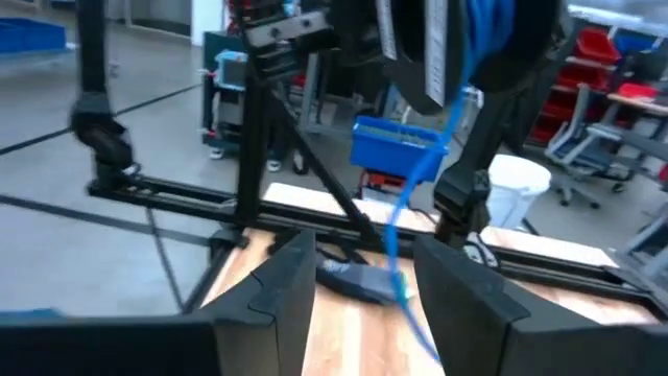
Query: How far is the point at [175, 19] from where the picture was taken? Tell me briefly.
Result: The z-distance from the camera to the point at [175, 19] is 5.53 m.
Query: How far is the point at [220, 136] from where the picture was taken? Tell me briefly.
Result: The z-distance from the camera to the point at [220, 136] is 2.51 m.
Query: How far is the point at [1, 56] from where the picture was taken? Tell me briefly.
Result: The z-distance from the camera to the point at [1, 56] is 2.85 m.
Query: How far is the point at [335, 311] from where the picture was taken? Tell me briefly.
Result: The z-distance from the camera to the point at [335, 311] is 0.46 m.
